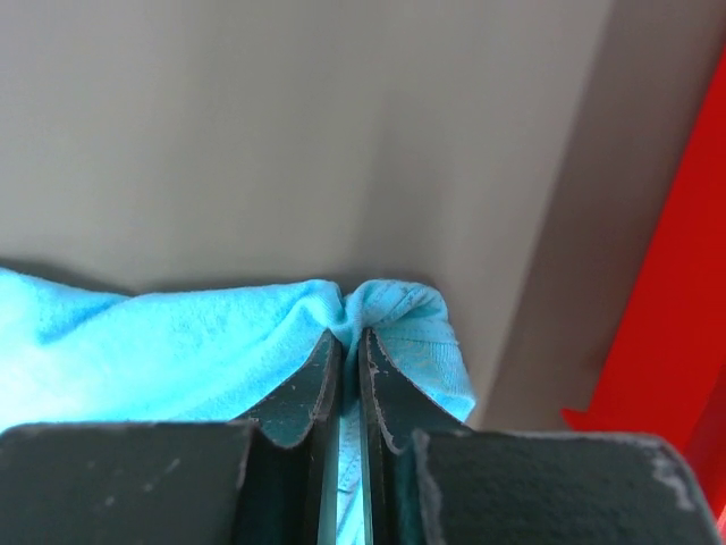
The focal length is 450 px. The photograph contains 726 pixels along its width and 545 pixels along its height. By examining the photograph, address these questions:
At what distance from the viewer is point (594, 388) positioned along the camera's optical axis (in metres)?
0.155

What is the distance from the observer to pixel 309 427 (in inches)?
2.80

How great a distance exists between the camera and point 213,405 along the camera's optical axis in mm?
146

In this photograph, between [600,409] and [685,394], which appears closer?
[685,394]

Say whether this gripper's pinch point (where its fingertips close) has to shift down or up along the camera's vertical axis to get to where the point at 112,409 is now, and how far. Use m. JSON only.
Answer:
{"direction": "down", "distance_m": 0.024}

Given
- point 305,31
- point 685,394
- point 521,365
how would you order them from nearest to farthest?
1. point 685,394
2. point 305,31
3. point 521,365

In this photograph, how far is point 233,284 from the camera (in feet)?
0.489

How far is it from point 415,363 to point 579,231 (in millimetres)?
68

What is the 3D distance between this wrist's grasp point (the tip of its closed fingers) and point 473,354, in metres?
0.043

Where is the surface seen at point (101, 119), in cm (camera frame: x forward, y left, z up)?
(13.7, 8.1, 4.9)

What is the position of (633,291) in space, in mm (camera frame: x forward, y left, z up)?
(147, -90, -5)

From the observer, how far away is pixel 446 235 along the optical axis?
0.472ft

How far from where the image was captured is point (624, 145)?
13.7 cm

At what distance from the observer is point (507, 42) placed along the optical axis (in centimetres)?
13.1

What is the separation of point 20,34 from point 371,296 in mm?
132

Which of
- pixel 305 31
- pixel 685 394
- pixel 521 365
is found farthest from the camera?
pixel 521 365

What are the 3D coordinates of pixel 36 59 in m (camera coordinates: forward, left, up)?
(0.133, 0.099, 0.066)

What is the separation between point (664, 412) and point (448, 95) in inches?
4.17

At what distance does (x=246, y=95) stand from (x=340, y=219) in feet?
0.155

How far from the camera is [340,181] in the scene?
141 mm

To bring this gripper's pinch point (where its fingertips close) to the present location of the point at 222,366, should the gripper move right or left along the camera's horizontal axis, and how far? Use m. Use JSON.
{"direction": "left", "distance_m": 0.042}

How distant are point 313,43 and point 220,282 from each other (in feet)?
0.264

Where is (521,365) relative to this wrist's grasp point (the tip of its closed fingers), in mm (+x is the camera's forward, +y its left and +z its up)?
(5, -59, -11)

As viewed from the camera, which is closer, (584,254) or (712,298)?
(712,298)

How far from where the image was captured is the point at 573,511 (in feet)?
0.099

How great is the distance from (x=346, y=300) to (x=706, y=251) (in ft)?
0.331

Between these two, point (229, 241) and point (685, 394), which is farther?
point (229, 241)
